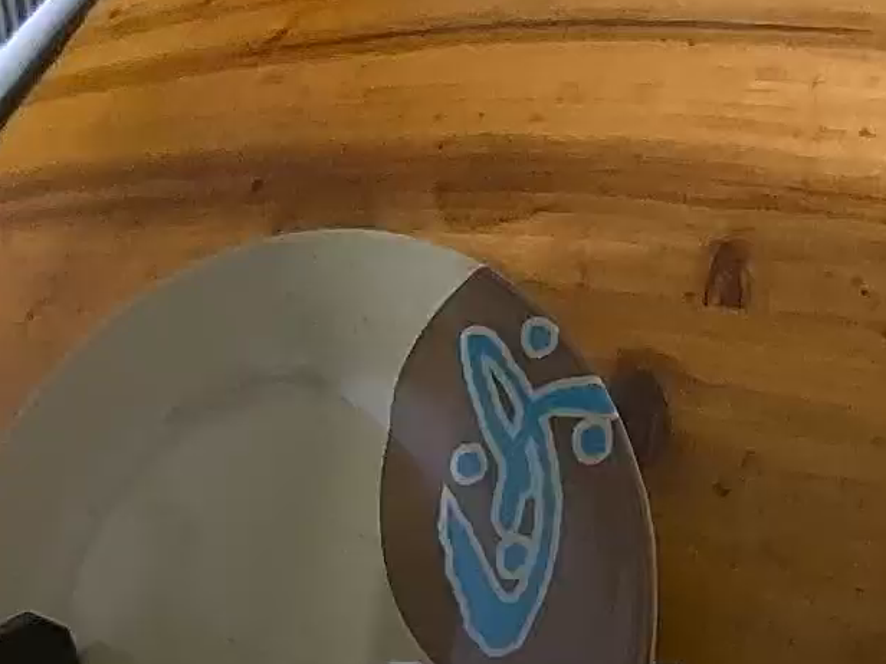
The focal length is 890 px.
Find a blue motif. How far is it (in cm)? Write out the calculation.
Pixel: (505, 587)
Edge pixels: (505, 654), (537, 389)
Size in pixels = √((537 − 505)² + (654 − 389)²) = 267 px
True size ≈ 4.1 cm
Distance = focal length × true size ÷ size in pixels = 890 × 4.1 ÷ 267 = 13.7 cm
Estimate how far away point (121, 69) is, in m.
0.322
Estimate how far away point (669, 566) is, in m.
0.164
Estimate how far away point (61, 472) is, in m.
0.167
